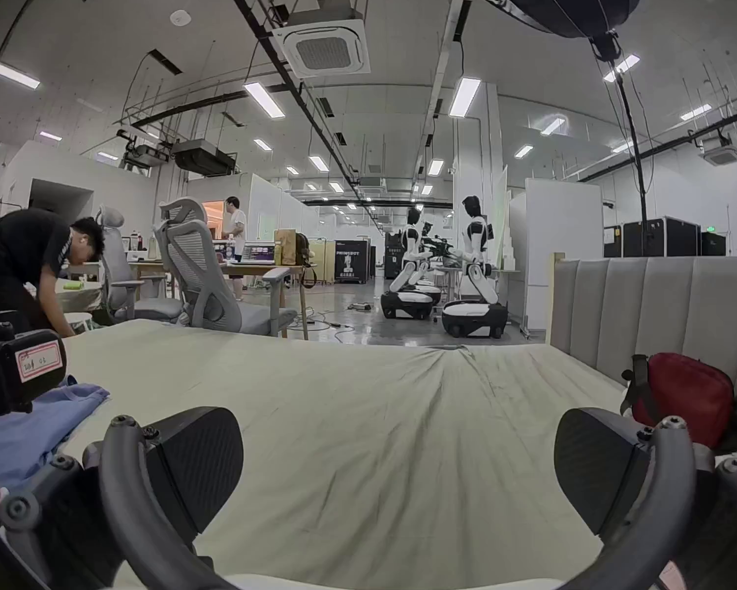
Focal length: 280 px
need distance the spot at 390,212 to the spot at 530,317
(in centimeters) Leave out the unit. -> 612.4
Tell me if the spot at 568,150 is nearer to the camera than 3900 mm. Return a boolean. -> false
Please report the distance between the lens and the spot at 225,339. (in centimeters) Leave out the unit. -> 103.5
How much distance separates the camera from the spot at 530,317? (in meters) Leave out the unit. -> 2.764
